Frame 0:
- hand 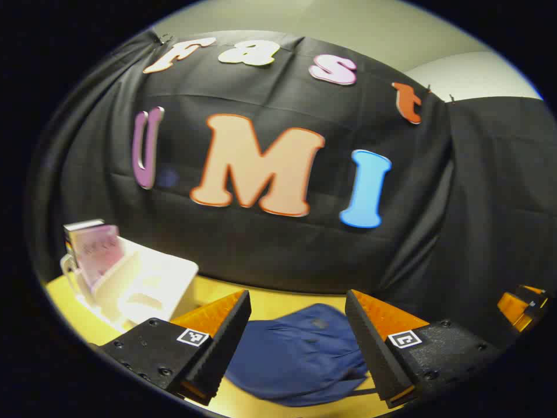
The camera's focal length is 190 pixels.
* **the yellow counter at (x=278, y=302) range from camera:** 56 centimetres
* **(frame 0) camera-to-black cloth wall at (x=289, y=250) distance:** 59 centimetres
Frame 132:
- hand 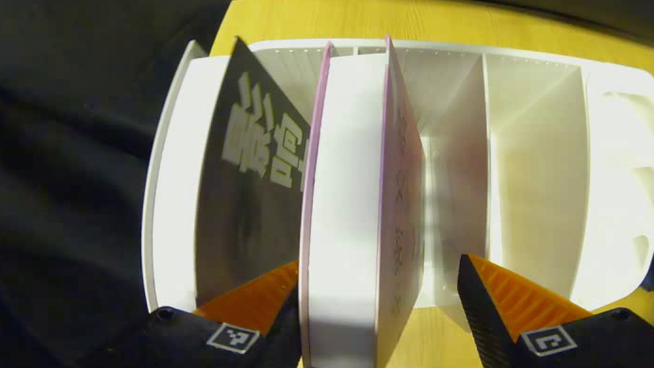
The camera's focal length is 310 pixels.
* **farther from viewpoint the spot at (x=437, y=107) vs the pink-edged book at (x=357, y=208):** the spot at (x=437, y=107)
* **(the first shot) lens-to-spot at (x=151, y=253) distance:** 41 centimetres
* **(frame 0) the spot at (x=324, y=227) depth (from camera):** 56 centimetres
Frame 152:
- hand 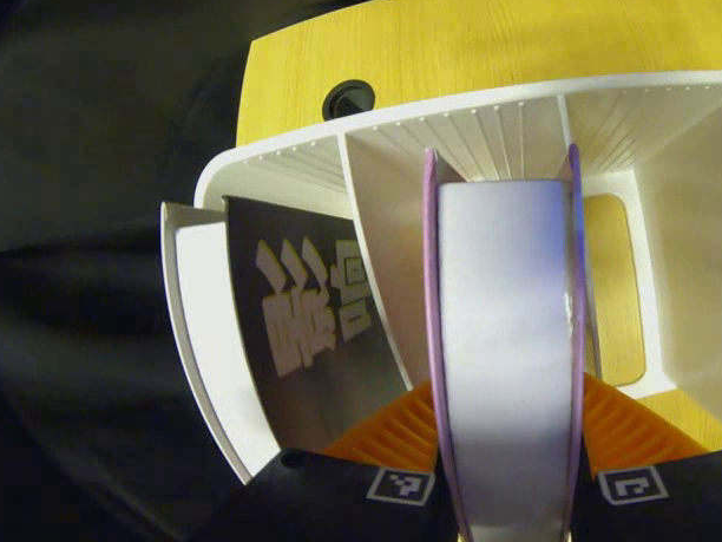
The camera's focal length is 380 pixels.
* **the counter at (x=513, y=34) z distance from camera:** 26 centimetres
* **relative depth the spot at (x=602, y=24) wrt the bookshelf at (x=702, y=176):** 8 centimetres
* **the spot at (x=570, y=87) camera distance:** 11 centimetres
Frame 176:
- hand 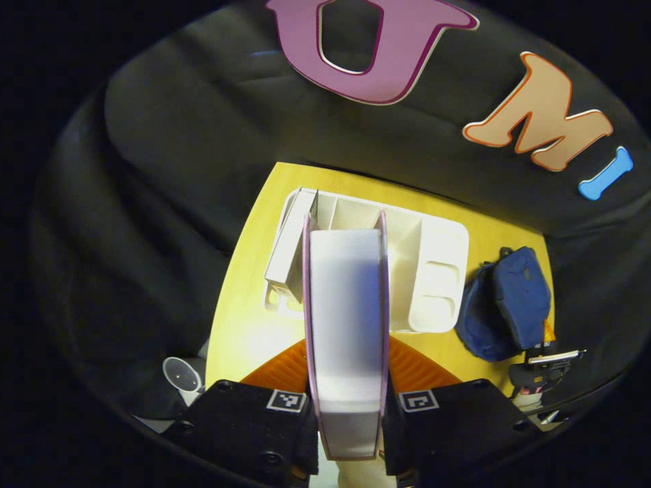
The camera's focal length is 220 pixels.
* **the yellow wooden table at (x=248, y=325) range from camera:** 45 centimetres
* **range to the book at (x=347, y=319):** 10 centimetres
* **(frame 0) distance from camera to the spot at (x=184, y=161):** 52 centimetres
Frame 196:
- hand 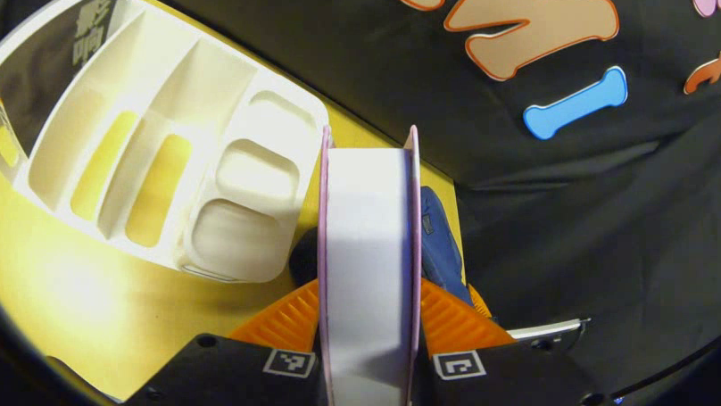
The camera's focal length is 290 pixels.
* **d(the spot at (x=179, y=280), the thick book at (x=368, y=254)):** 36 centimetres
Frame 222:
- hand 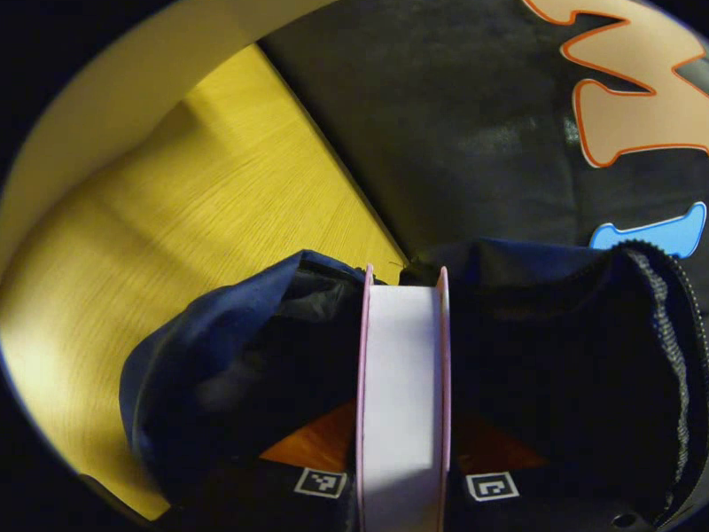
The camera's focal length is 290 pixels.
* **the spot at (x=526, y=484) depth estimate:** 5 centimetres
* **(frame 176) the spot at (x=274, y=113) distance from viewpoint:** 38 centimetres
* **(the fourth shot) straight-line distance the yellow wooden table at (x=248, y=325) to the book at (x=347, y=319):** 43 centimetres
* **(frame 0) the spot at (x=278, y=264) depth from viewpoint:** 60 centimetres
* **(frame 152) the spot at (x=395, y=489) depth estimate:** 8 centimetres
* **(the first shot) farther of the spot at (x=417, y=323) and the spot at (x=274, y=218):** the spot at (x=274, y=218)
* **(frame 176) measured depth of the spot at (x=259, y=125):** 42 centimetres
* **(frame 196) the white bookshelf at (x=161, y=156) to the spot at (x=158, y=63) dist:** 17 centimetres
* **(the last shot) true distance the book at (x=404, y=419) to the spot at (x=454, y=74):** 36 centimetres
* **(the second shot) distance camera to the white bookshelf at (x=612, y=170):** 16 centimetres
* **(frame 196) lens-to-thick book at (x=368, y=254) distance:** 11 centimetres
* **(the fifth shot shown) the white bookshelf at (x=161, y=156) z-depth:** 36 centimetres
